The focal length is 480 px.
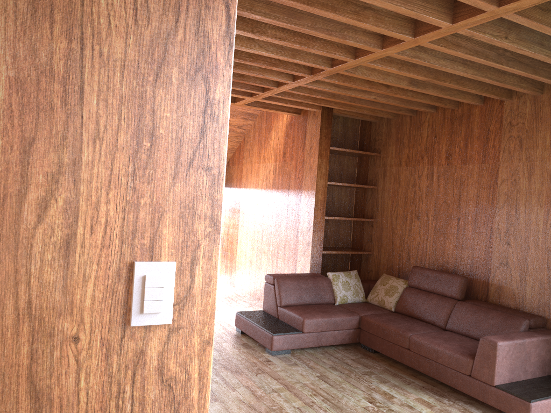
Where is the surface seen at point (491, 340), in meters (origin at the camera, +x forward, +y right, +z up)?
(3.20, 1.40, -0.88)

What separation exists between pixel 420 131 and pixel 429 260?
1.33 metres

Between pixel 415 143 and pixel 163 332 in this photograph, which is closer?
pixel 163 332

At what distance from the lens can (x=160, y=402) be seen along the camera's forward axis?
96 cm

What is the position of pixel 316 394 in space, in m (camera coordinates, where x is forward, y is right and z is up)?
(3.25, 0.23, -1.27)

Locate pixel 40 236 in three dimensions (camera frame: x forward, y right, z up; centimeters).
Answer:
(84, -43, -5)

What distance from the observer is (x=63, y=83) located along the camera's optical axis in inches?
33.4

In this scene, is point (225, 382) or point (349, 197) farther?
point (349, 197)

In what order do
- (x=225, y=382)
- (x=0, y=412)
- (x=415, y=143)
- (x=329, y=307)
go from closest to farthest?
(x=0, y=412) < (x=225, y=382) < (x=329, y=307) < (x=415, y=143)

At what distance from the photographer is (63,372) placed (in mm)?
874

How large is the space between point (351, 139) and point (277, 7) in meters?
3.29

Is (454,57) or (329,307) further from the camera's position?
(329,307)

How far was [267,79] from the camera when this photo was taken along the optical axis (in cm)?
417

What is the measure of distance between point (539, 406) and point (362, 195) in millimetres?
3170

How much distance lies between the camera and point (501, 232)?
160 inches

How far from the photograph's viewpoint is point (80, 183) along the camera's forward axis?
871 mm

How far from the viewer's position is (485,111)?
4.27 metres

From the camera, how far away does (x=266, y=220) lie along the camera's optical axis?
20.0 ft

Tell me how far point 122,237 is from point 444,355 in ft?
10.4

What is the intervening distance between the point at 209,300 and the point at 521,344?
9.76ft

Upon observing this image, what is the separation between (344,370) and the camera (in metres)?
3.76

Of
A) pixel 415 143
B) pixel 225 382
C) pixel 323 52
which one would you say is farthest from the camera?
pixel 415 143

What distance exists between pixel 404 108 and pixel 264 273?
2629 mm
